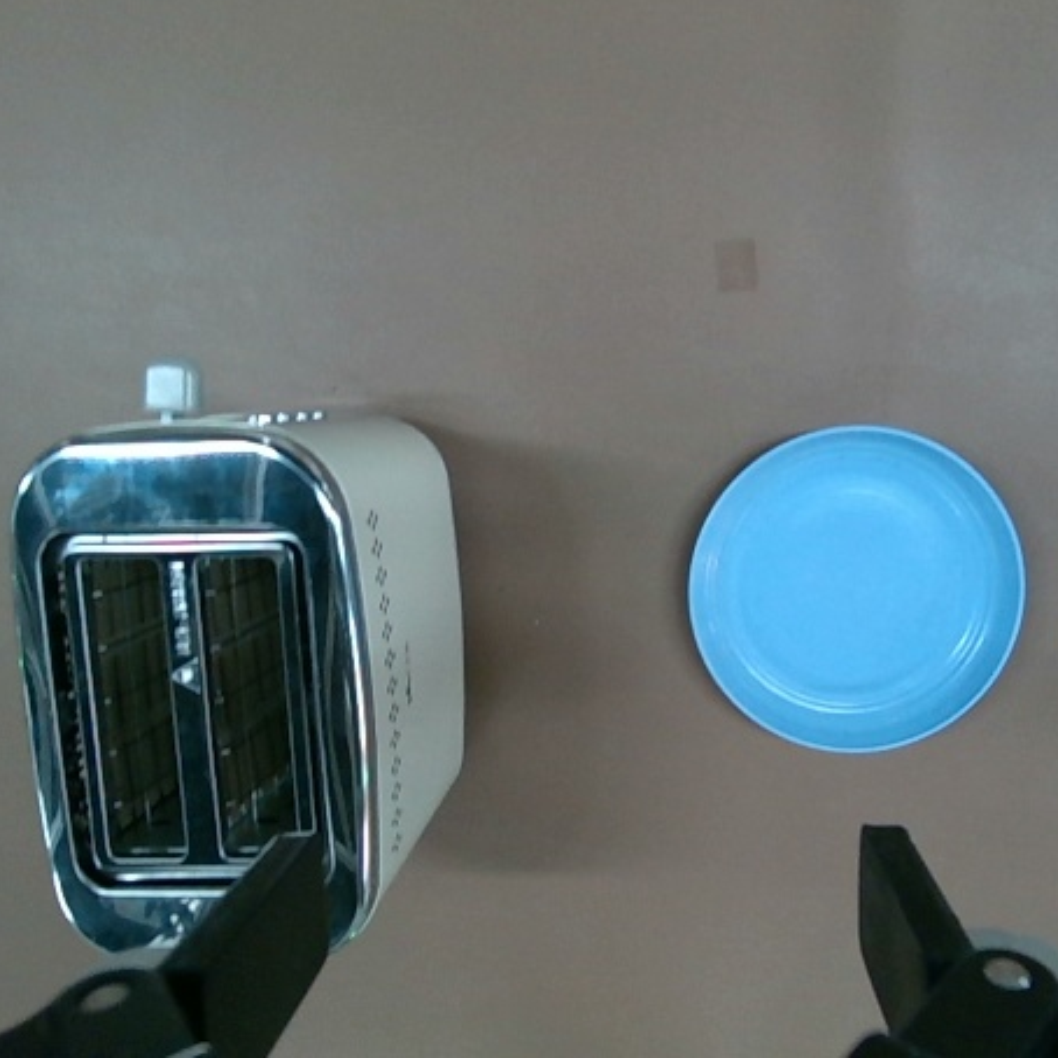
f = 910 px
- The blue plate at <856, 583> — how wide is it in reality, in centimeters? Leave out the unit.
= 20.1
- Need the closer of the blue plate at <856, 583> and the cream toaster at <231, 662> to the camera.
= cream toaster
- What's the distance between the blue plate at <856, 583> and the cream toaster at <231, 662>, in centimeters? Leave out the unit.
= 34.8
